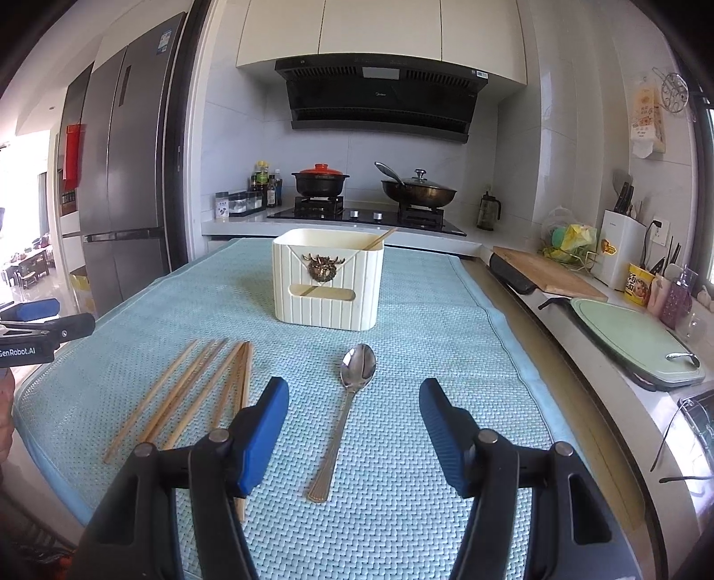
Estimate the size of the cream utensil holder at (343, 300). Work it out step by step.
Real size ≈ 15.4 cm
Opposite edges: (273, 273), (379, 283)
Size in pixels = √((379 − 273)² + (283 − 273)²) = 106 px
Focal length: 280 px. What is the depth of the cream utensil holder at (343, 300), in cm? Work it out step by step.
Depth = focal length × real size / size in pixels = 280 × 15.4 / 106 = 40.7 cm
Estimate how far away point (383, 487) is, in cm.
19.0
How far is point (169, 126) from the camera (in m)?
0.674
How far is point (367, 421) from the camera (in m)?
0.258
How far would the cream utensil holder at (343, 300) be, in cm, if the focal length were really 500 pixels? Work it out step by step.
Depth = focal length × real size / size in pixels = 500 × 15.4 / 106 = 72.6 cm
